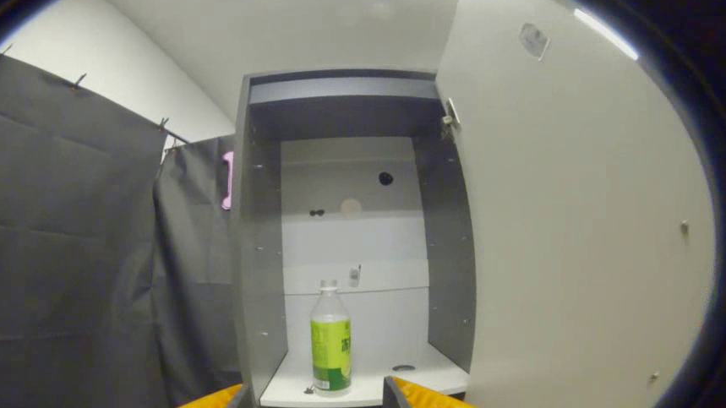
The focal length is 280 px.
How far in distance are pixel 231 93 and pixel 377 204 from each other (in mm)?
2662

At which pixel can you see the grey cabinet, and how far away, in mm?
(262,273), 467 mm

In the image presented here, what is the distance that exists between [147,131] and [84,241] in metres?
0.795

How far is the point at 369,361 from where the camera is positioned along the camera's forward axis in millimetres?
532

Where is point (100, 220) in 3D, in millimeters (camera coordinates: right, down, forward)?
(-1037, 23, 702)

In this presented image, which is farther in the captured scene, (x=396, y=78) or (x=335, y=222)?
(x=335, y=222)

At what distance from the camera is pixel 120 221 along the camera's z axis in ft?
2.669

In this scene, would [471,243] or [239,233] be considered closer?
[239,233]

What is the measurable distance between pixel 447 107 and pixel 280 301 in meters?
0.613

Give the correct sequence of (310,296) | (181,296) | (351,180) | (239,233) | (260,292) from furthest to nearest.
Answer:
(181,296), (351,180), (310,296), (260,292), (239,233)

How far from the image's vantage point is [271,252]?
550mm

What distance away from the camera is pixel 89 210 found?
0.652 metres

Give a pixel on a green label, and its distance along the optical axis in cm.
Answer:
(330, 340), 38.5 cm

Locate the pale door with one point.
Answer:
(570, 231)

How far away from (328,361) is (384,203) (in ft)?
1.599

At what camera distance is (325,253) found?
68.5 cm

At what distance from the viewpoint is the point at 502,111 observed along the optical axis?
0.334 m

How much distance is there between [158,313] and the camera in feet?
2.768

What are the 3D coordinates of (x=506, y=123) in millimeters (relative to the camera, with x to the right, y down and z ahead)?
(208, -134, 332)

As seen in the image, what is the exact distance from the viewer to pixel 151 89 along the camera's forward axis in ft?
4.586
